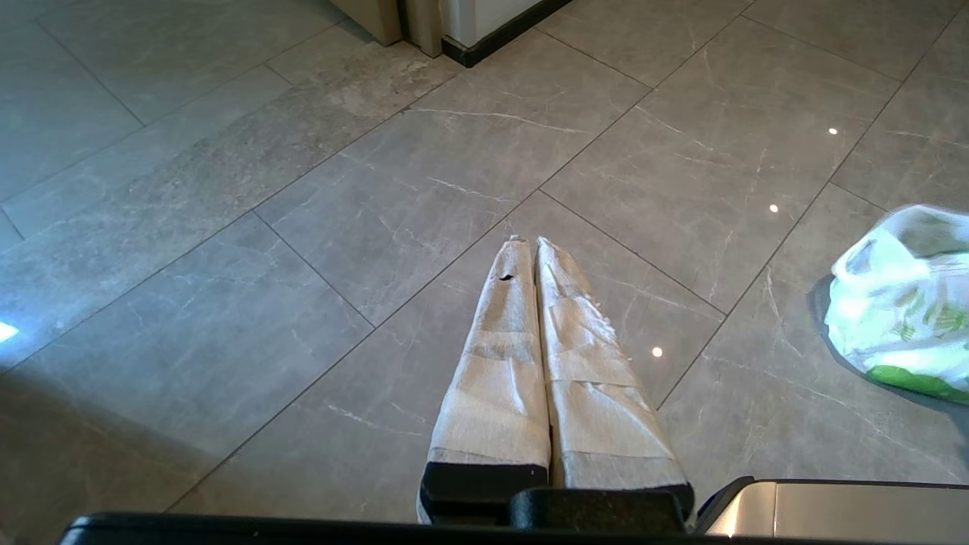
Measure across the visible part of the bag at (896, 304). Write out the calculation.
Real size ≈ 26.6 cm
Edge pixels: (896, 210), (896, 387)
Size in pixels = 387 - 210 = 177 px
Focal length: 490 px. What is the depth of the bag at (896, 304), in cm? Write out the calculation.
Depth = focal length · real size / size in pixels = 490 · 26.6 / 177 = 73.6 cm
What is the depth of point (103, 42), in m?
1.262
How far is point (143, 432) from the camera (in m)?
0.723
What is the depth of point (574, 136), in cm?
104.8
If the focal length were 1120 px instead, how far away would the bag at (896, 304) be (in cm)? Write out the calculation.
Depth = focal length · real size / size in pixels = 1120 · 26.6 / 177 = 168.3 cm
